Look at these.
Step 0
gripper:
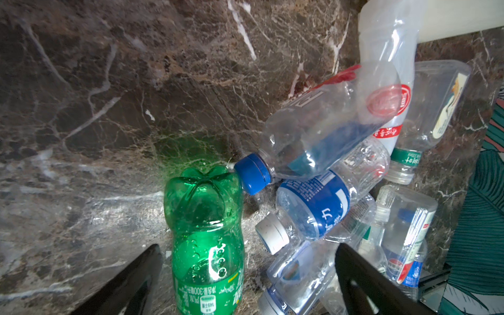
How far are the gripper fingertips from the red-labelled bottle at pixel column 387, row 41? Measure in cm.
About 23.2cm from the red-labelled bottle at pixel column 387, row 41.

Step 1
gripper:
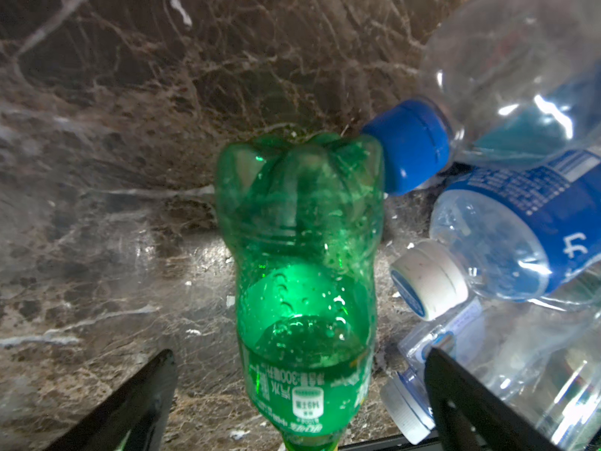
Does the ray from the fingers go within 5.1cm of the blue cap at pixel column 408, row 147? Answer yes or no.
no

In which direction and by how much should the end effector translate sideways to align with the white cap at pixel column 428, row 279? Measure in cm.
That's 5.8cm right.

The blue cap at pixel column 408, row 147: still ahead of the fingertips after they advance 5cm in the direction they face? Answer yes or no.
no

